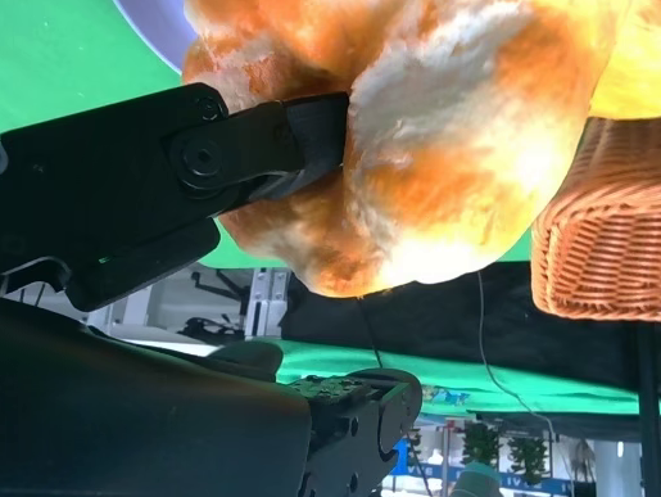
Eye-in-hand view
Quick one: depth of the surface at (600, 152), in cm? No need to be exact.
Close to 24 cm.

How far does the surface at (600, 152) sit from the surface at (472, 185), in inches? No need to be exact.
Roughly 8 in in a straight line.

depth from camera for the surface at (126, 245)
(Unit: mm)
It's roughly 76 mm from the lens.

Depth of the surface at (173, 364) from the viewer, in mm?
Close to 66 mm.

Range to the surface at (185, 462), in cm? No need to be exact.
Roughly 6 cm.

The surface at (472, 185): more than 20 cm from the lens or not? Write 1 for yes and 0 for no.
0

